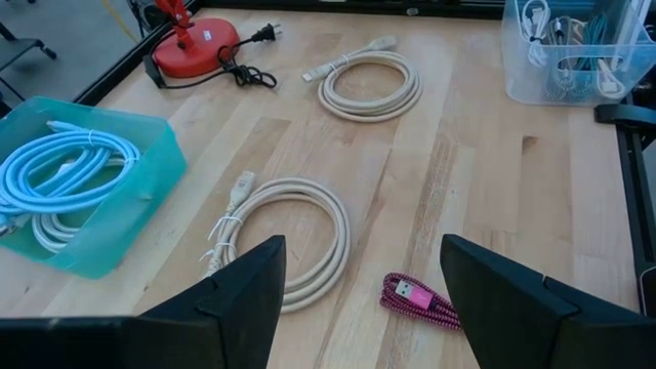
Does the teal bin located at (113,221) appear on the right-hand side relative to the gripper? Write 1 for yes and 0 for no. 0
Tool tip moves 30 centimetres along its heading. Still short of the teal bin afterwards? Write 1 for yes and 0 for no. 0
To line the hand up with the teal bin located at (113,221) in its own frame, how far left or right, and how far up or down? left 23.4 centimetres, down 9.2 centimetres
